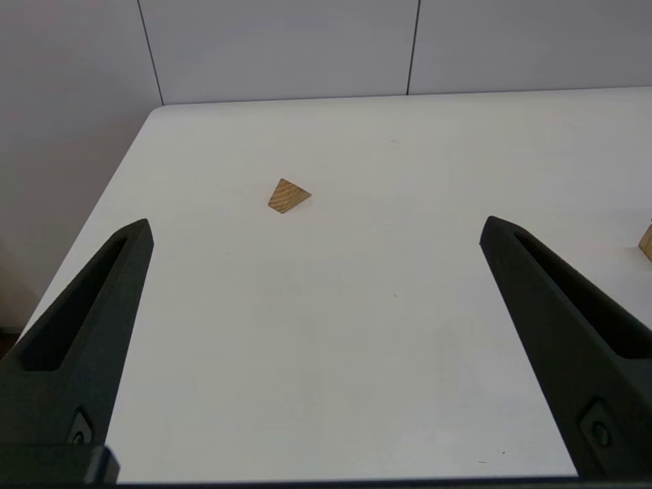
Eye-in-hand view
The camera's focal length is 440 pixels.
**Find out if pixel column 107, row 70 is farther than 120 centimetres from the camera**
Nope.

**Find out if pixel column 349, row 420 is farther than 42 centimetres from the camera**
Nope.

**Find out if pixel column 437, row 313 is farther than 60 centimetres from the camera**
Nope.

**Find out if pixel column 379, row 139 is farther than 33 centimetres from the camera**
Yep.

**Find out if pixel column 246, row 231 is farther than 30 centimetres from the camera**
Yep.

**Find out if pixel column 205, row 95 is farther than 100 centimetres from the camera**
Nope.

